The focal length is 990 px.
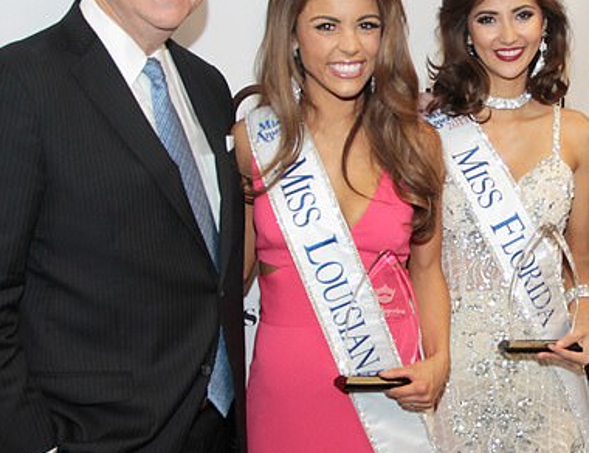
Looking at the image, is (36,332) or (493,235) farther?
(493,235)

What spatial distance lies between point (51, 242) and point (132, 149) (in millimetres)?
183

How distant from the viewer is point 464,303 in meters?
2.02

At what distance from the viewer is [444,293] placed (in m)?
1.98

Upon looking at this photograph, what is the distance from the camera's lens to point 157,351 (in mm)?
1593

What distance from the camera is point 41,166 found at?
4.81 feet

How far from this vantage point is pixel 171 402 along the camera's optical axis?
160 centimetres

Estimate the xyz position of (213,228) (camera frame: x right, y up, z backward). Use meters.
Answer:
(-0.14, 0.00, -1.69)

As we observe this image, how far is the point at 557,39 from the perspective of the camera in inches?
82.2

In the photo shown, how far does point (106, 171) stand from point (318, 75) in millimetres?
514

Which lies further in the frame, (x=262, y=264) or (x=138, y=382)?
(x=262, y=264)

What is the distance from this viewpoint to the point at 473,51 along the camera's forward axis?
2.10m

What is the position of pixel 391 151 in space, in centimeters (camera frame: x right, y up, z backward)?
(19, 14, -190)

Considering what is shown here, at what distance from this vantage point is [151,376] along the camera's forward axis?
1.58 m

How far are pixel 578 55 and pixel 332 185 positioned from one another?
43.5 inches

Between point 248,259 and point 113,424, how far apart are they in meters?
0.55

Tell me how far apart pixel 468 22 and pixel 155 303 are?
928 millimetres

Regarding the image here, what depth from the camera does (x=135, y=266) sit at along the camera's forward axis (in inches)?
60.9

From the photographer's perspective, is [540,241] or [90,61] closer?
[90,61]

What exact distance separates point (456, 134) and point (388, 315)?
0.43 m

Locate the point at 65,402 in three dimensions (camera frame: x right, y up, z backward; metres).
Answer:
(-0.35, -0.27, -1.56)
